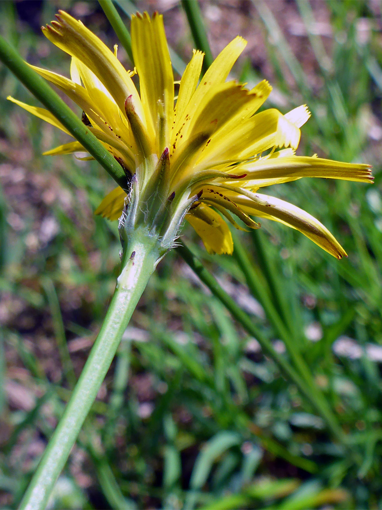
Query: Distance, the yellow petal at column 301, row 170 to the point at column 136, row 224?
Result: 14 millimeters
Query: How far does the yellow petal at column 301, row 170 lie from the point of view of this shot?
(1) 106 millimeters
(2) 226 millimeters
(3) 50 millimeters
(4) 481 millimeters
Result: (3)
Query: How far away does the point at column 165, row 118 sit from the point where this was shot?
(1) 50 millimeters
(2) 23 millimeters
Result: (1)
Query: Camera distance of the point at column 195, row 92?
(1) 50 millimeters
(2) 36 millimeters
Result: (1)
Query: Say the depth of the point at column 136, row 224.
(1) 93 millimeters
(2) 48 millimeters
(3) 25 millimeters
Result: (2)
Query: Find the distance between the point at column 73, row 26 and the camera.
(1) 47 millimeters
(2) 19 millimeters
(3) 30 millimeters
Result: (1)
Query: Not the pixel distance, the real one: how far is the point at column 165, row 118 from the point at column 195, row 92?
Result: 3 millimeters
